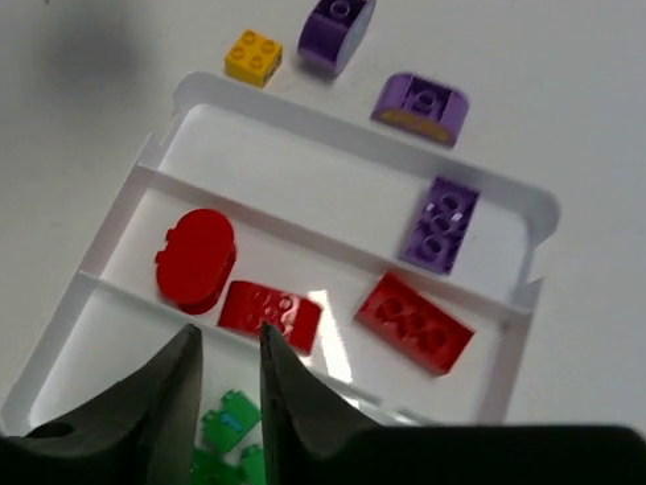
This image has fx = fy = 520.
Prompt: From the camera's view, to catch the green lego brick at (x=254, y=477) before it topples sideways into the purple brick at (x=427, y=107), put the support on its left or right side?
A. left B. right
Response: B.

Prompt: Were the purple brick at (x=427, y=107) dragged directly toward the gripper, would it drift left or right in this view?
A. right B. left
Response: B.

